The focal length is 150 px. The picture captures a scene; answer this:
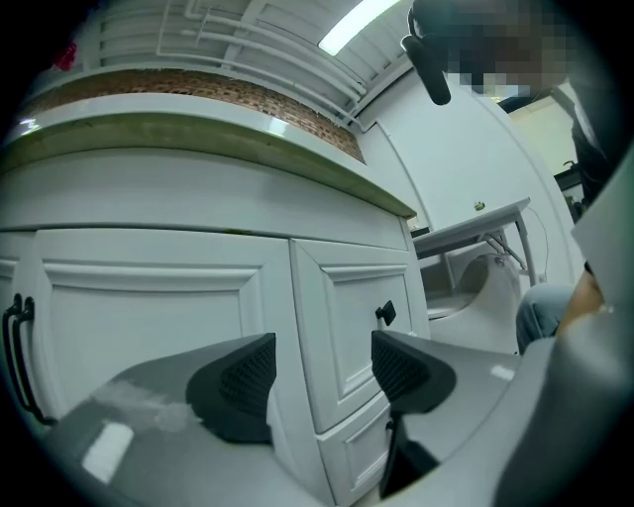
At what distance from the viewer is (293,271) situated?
14.7 cm

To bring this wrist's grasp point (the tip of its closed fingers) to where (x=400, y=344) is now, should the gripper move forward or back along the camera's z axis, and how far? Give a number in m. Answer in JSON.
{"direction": "back", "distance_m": 0.045}

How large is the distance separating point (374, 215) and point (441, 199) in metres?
1.132

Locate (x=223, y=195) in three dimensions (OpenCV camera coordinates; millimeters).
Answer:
(-94, -58, 126)

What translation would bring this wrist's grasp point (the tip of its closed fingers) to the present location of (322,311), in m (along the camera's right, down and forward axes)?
(-0.005, 0.006, 0.042)

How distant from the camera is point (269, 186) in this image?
0.522 ft

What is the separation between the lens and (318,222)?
0.612 feet

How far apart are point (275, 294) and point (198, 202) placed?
0.112 meters

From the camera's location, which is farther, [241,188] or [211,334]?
[241,188]

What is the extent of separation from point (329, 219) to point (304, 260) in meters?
0.076

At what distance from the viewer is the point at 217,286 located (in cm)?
10.6

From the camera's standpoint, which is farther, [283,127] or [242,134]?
[283,127]

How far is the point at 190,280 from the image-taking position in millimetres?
94

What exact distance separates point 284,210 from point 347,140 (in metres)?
1.835

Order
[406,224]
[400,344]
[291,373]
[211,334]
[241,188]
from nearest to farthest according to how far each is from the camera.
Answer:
1. [400,344]
2. [211,334]
3. [291,373]
4. [241,188]
5. [406,224]

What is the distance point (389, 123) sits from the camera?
123.5 cm

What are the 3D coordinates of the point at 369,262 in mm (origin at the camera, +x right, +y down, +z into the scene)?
(73, 12, 216)

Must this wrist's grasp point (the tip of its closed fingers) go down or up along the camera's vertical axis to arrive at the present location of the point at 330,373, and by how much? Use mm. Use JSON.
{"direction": "down", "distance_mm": 74}

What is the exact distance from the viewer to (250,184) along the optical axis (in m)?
0.145

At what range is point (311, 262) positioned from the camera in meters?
0.160

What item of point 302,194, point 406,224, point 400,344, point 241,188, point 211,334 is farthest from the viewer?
point 406,224

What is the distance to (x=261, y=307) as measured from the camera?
121 mm

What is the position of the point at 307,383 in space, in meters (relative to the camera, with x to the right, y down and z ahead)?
(-0.012, 0.127, 0.120)

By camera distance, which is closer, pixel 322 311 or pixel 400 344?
pixel 400 344

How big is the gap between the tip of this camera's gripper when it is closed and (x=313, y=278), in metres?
0.056

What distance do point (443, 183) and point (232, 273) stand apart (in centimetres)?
145.0

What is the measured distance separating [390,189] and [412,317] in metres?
0.265
